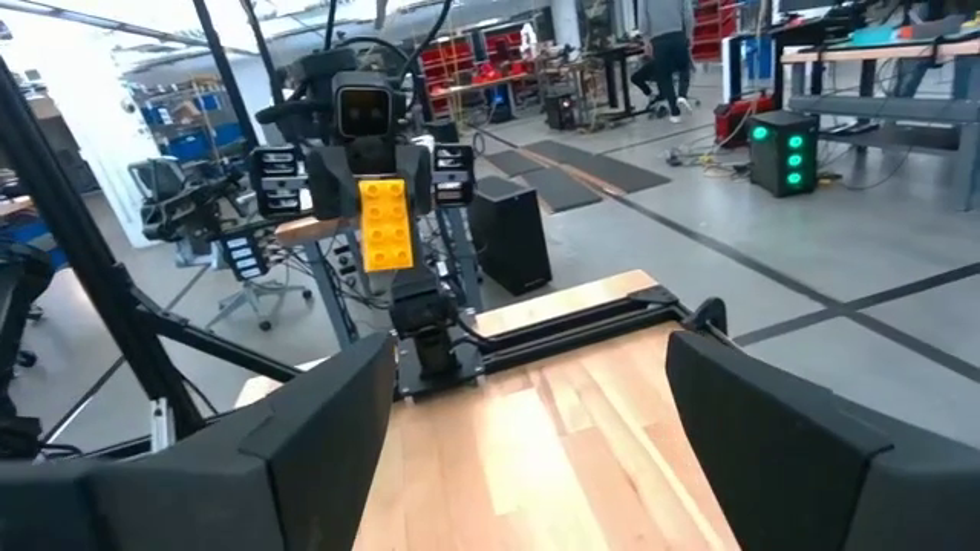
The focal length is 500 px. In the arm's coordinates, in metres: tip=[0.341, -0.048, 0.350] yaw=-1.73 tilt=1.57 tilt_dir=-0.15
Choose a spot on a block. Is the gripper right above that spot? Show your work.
Block: pixel (385, 224)
Going straight down, the gripper lands: below the image
Gap right in the image ~ -0.095 m
Gap up in the image ~ 0.259 m
Image right, in the arm's axes = (cos(yaw), sin(yaw)) = (cos(-1.73), sin(-1.73)) = (-0.159, -0.987)
Image up, in the arm's axes = (-sin(yaw), cos(yaw)) = (0.987, -0.159)
Move = gap right * image right + gap up * image up = -0.095 * (-0.159, -0.987) + 0.259 * (0.987, -0.159) = (0.271, 0.053) m
Target = tip + move = (0.341, -0.048) + (0.271, 0.053) = (0.612, 0.005) m
Length of the move = sqrt(0.271**2 + 0.053**2) = 0.276 m
Lined up (within 0.02 m)? 0.276 >= 0.02, so no
